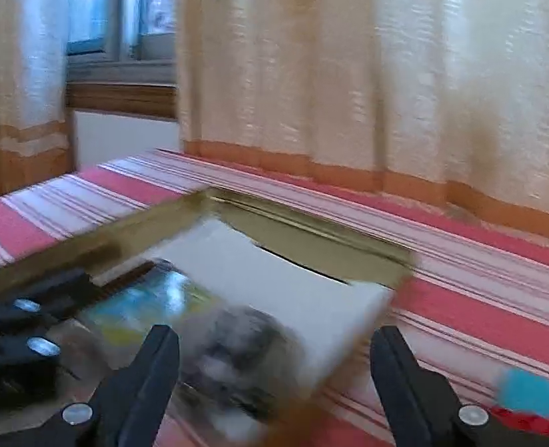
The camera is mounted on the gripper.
I want to know how far point (363, 271) is from the camera.
Answer:
0.293 metres
Point (280, 177): more than 1.2 metres from the lens or not? (Y/N)
Answer:
N
Along the viewing direction, how far away is point (186, 224)?
Answer:
0.349 metres
